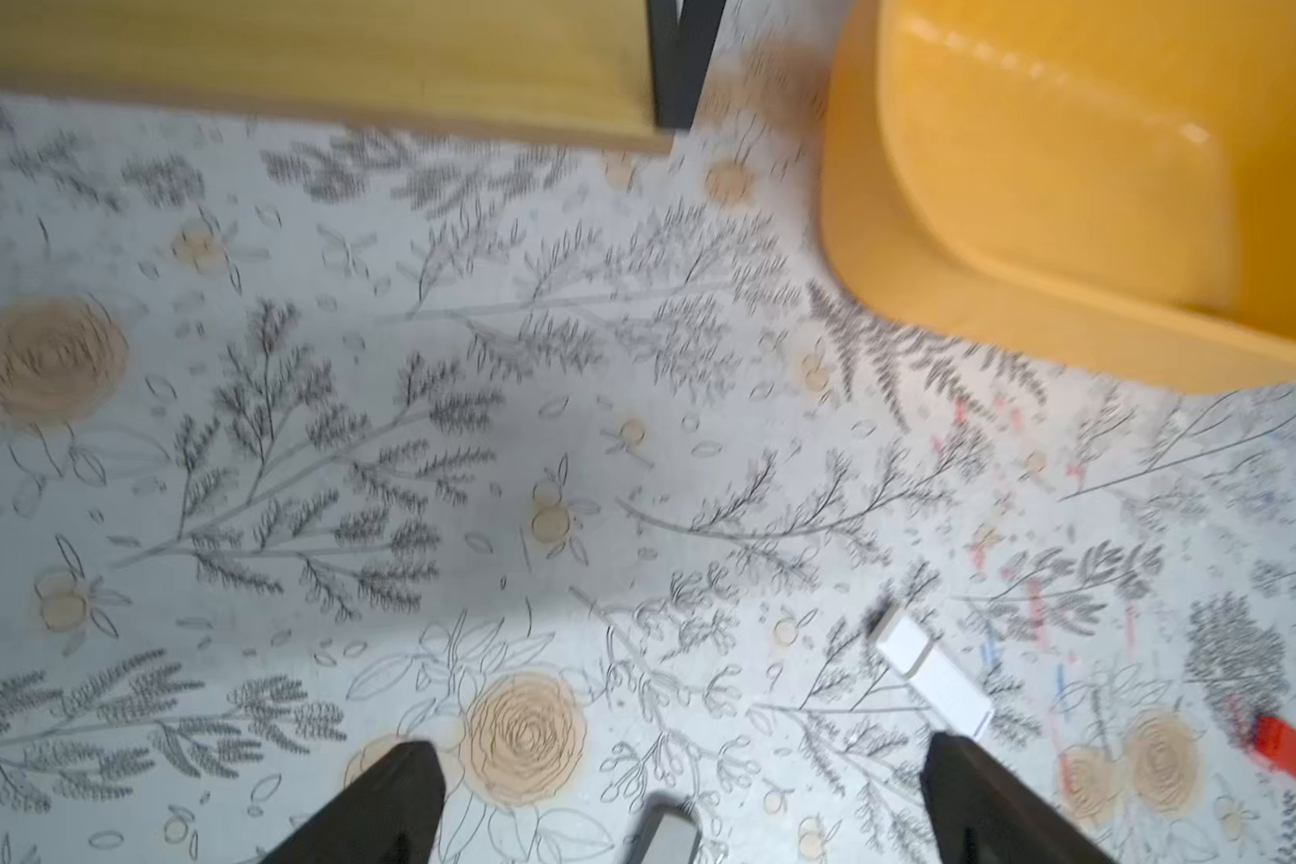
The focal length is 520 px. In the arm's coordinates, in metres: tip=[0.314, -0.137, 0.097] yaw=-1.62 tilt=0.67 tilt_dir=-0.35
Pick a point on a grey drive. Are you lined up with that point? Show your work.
Grey drive: pixel (661, 858)
Where the gripper would land if it went straight down: (611, 662)
Gap right in the image ≈ 0.017 m
Gap up in the image ≈ -0.057 m
Image right, in the arm's axes = (cos(yaw), sin(yaw)) = (cos(-1.62), sin(-1.62)) = (-0.049, -0.999)
Image up, in the arm's axes = (-sin(yaw), cos(yaw)) = (0.999, -0.049)
Move = gap right · image right + gap up · image up = 0.017 · (-0.049, -0.999) + (-0.057) · (0.999, -0.049) = (-0.058, -0.014) m
Target = tip + move = (0.314, -0.137) + (-0.058, -0.014) = (0.256, -0.151) m
Distance to move = √((-0.058)² + (-0.014)²) = 0.060 m
Lined up (within 0.02 m)? 0.060 ≥ 0.02, so no
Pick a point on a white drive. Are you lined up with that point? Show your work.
White drive: pixel (934, 672)
Where the gripper would land if it went straight down: (611, 662)
Gap right in the image ≈ 0.125 m
Gap up in the image ≈ -0.009 m
Image right, in the arm's axes = (cos(yaw), sin(yaw)) = (cos(-1.62), sin(-1.62)) = (-0.049, -0.999)
Image up, in the arm's axes = (-sin(yaw), cos(yaw)) = (0.999, -0.049)
Move = gap right · image right + gap up · image up = 0.125 · (-0.049, -0.999) + (-0.009) · (0.999, -0.049) = (-0.015, -0.124) m
Target = tip + move = (0.314, -0.137) + (-0.015, -0.124) = (0.299, -0.261) m
Distance to move = √((-0.015)² + (-0.124)²) = 0.125 m
Lined up (within 0.02 m)? 0.125 ≥ 0.02, so no
